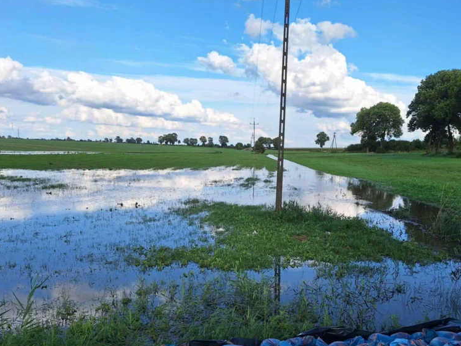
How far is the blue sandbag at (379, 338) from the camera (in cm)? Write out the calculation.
Opposite edges: (369, 335), (392, 341)
True span ~ 25.3 cm
Span in pixels = sqrt((392 - 369)**2 + (341 - 335)**2) = 24 px
Focal length ~ 380 px
Distance = focal length * true span / span in pixels = 380 * 25.3 / 24 = 400.6 cm
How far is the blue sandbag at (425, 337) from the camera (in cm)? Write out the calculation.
Opposite edges: (411, 334), (437, 336)
True span ~ 28.3 cm
Span in pixels = sqrt((437 - 411)**2 + (336 - 334)**2) = 26 px
Distance = focal length * true span / span in pixels = 380 * 28.3 / 26 = 413.6 cm
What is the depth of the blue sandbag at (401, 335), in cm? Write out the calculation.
Opposite edges: (390, 336), (410, 336)
True span ~ 22.4 cm
Span in pixels = 410 - 390 = 20 px
Distance = focal length * true span / span in pixels = 380 * 22.4 / 20 = 425.6 cm
